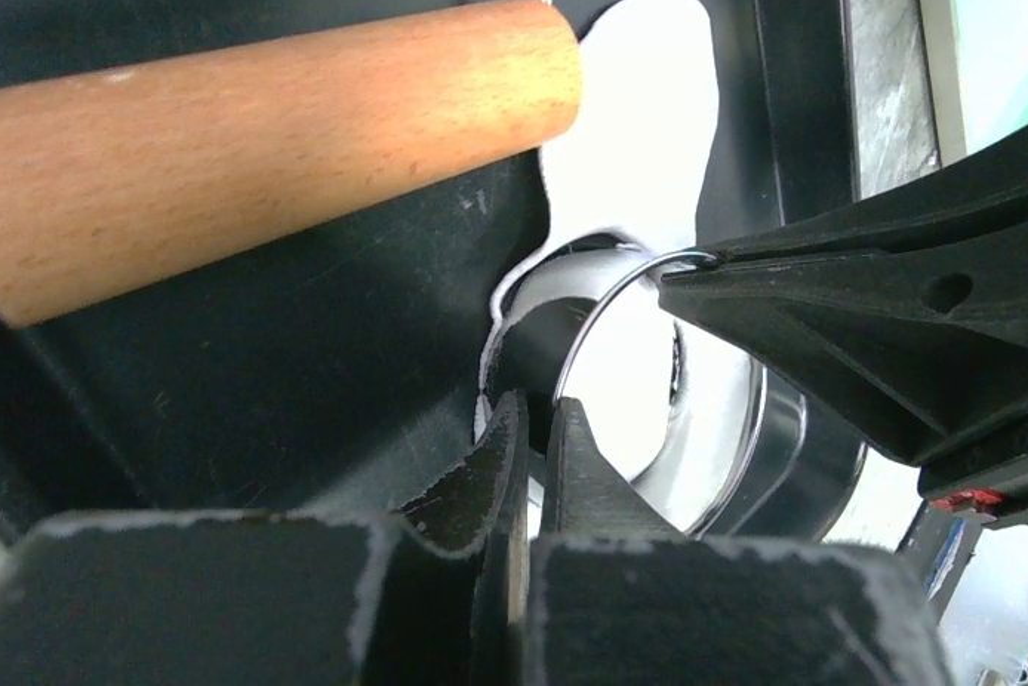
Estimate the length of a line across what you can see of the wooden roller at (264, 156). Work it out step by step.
Physical size ≈ 2.9 cm
Edges: (245, 46), (279, 236)
Apparent size = √((279 - 245)² + (236 - 46)²) = 193 px
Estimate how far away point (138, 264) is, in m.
0.09
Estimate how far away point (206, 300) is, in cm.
12.1
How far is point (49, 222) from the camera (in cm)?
8.1
